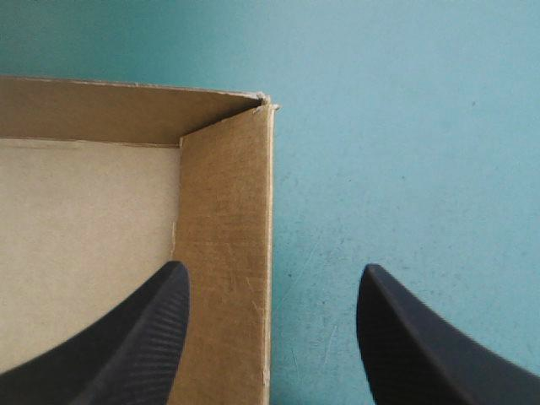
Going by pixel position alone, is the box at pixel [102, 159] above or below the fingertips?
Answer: above
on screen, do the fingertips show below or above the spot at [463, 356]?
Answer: above
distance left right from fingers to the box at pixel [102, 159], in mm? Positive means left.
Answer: 127
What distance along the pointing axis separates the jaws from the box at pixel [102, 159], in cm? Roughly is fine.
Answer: 20
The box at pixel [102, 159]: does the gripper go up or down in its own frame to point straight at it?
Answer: down
